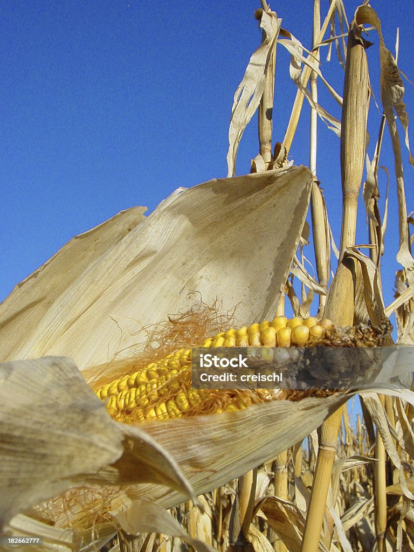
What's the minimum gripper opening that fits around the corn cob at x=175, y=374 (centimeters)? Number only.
3.8
